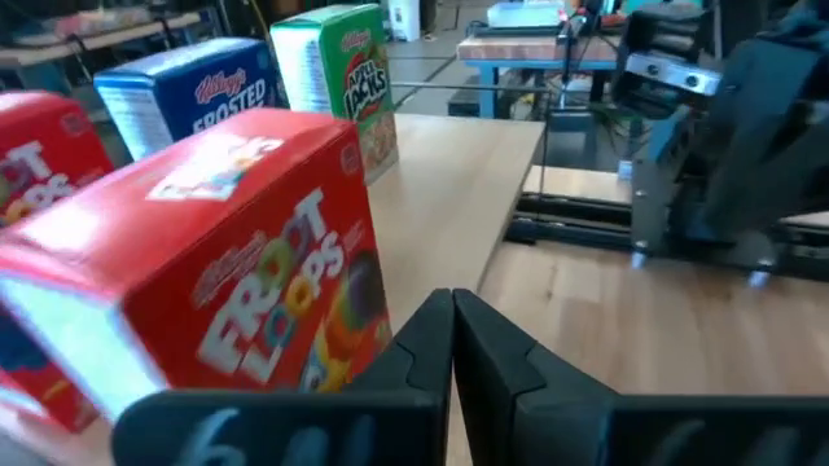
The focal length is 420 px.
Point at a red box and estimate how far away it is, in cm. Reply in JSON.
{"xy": [53, 154], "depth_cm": 15.3}
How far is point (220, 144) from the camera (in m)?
0.10
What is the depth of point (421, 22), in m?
4.42
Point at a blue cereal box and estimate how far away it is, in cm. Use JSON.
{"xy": [171, 92], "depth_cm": 18.1}
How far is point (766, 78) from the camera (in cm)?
17.1
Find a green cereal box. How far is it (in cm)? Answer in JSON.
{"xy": [329, 40], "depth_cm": 25.6}
